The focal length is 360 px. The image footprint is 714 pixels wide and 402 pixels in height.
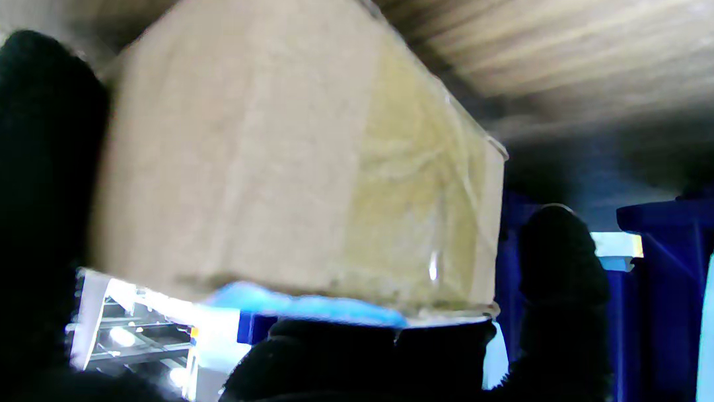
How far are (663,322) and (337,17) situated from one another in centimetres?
18.6

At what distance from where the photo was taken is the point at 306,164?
5.2 cm

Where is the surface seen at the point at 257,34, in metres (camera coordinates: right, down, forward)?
(-0.013, -0.022, 0.047)

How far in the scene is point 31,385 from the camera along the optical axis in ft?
0.15

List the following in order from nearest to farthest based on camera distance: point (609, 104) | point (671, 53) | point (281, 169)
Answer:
1. point (281, 169)
2. point (671, 53)
3. point (609, 104)

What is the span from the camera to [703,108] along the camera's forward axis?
91mm

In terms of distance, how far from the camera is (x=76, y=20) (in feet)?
0.25

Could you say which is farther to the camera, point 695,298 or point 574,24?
point 695,298

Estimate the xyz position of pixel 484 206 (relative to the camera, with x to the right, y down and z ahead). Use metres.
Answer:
(0.034, 0.001, 0.098)

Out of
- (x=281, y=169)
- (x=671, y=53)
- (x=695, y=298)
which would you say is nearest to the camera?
(x=281, y=169)

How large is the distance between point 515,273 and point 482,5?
149 mm

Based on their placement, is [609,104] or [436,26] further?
[609,104]

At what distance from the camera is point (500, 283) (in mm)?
179

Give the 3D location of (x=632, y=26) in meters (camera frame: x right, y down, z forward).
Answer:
(0.049, -0.031, 0.063)

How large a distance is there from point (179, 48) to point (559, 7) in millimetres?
64

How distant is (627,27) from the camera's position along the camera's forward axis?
0.06 meters

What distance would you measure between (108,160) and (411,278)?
63 millimetres

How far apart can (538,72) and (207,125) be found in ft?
0.23

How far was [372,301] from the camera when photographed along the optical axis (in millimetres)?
66

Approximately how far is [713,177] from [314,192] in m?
0.18

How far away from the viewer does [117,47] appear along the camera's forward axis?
0.08 m

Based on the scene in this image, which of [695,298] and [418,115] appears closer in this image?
[418,115]

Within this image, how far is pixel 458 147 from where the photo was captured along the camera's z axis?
0.09 m
